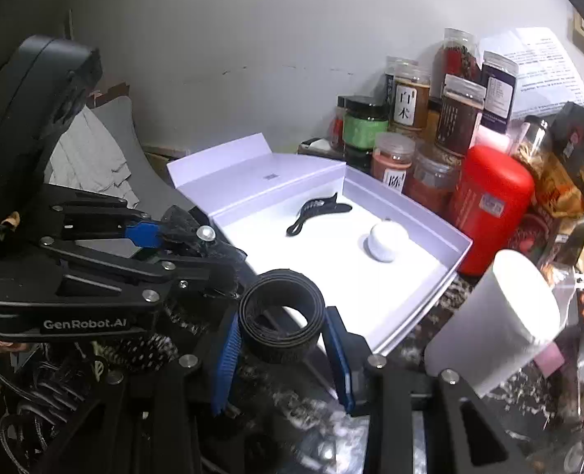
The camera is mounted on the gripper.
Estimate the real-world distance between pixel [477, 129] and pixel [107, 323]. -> 16 inches
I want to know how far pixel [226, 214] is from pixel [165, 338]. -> 6 inches
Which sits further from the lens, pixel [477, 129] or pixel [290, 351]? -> pixel [477, 129]
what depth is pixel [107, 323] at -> 3 inches
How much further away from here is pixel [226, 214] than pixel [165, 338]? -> 3 inches
